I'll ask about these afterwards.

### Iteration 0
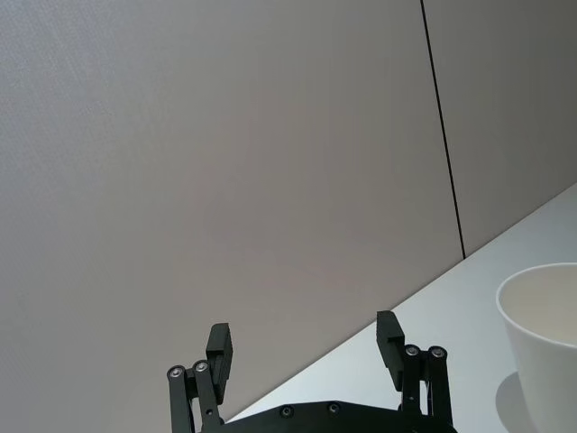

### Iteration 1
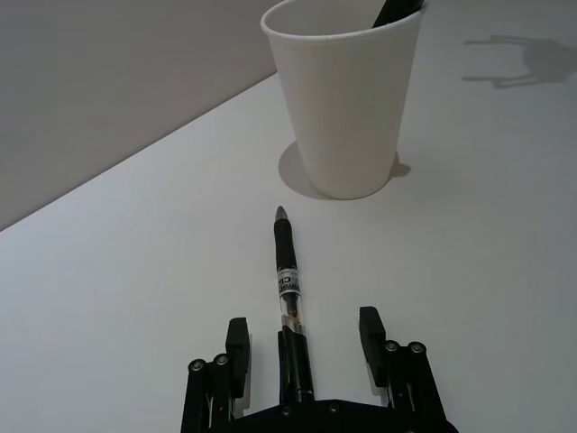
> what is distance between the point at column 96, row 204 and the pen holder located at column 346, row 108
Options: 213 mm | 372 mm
213 mm
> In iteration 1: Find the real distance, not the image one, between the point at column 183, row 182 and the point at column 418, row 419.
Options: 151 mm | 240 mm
240 mm
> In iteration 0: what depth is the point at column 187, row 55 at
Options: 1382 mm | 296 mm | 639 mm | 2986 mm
296 mm
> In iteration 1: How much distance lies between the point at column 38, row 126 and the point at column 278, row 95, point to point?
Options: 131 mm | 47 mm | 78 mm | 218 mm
218 mm
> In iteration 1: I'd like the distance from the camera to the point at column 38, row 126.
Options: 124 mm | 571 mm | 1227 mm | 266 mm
266 mm
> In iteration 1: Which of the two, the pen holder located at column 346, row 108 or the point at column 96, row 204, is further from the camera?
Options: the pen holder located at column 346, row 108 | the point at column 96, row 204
the point at column 96, row 204
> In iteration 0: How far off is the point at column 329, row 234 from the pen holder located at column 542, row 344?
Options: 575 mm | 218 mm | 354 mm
218 mm
